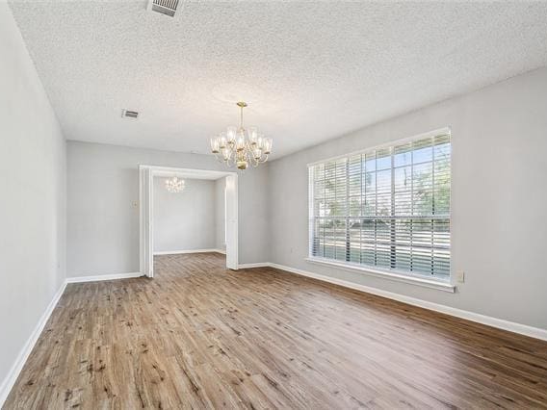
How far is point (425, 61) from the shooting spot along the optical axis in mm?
2782

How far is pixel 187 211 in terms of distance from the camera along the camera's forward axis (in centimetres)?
1035

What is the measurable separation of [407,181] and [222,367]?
3.31 metres

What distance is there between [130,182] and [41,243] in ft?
9.95

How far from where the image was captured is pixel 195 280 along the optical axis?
5899 millimetres

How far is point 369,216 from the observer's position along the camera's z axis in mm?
4805

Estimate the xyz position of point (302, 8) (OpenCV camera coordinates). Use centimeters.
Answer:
(20, -136, 210)

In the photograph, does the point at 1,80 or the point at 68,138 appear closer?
the point at 1,80

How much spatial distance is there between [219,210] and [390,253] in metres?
7.04

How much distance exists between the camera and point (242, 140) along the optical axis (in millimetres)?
3629

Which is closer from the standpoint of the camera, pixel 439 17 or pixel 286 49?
pixel 439 17

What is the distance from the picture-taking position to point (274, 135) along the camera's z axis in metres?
5.28

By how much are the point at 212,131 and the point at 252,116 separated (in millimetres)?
1068

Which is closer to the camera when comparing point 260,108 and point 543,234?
point 543,234

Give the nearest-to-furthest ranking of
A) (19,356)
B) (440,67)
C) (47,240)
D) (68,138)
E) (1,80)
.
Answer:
1. (1,80)
2. (19,356)
3. (440,67)
4. (47,240)
5. (68,138)

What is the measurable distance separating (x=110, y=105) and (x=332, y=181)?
3.71 meters

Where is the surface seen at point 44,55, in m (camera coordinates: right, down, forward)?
(-2.04, -1.34, 2.79)

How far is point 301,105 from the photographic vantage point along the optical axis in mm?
3896

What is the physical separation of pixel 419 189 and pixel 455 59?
5.75 feet

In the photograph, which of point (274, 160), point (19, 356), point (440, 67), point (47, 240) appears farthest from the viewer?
point (274, 160)

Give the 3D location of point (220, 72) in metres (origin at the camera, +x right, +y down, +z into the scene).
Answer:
(-0.52, -1.31, 3.03)

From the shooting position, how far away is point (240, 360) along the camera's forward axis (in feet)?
8.34

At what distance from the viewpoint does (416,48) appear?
258cm
